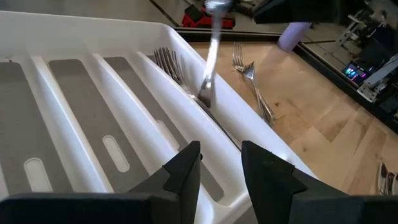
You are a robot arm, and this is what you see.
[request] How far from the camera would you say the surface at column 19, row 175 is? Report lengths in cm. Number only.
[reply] 16.0
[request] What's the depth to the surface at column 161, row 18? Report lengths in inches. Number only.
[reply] 102.9
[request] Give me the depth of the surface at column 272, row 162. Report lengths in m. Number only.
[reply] 0.079
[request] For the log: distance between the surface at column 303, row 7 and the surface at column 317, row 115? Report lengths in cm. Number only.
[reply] 31.4
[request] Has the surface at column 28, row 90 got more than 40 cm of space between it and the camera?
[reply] no
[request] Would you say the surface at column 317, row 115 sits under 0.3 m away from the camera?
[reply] no
